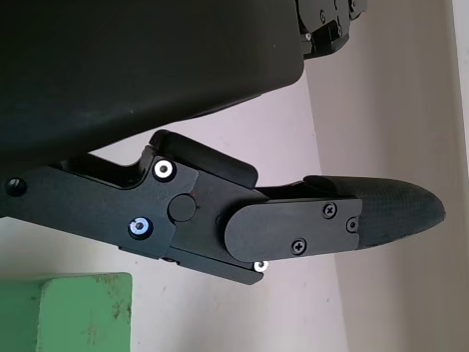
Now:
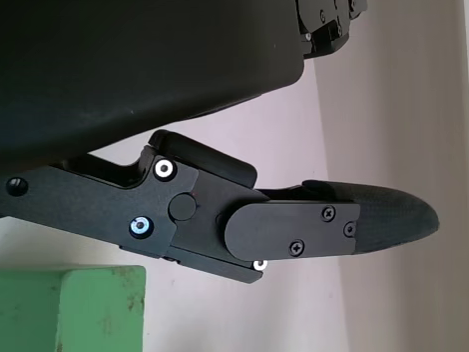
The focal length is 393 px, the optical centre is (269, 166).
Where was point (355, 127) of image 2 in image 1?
[348, 128]
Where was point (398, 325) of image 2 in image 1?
[397, 326]
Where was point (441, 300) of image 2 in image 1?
[439, 300]
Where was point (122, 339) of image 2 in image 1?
[107, 349]
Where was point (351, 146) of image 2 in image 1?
[345, 147]
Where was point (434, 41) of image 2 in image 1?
[424, 40]
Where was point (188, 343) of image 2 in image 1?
[181, 350]
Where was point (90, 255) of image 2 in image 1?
[74, 263]
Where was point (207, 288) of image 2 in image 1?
[199, 294]
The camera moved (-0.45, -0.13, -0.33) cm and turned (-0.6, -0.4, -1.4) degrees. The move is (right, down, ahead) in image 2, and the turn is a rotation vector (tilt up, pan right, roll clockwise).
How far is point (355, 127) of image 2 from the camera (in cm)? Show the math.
Match in image 1: (348, 128)
Lens distortion: small
Without the rotation = (348, 128) rotated by (0.6, 0.4, 1.4) degrees = (352, 126)
Shift in x = 352 - 355 = -3 px, too small to triangulate
Depth by eye ~ 53.1 cm
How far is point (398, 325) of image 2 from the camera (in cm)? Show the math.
Match in image 1: (397, 326)
Lens distortion: small
Without the rotation = (397, 326) rotated by (0.6, 0.4, 1.4) degrees = (396, 325)
Shift in x = 396 - 398 = -2 px, too small to triangulate
Depth by eye ~ 58.9 cm
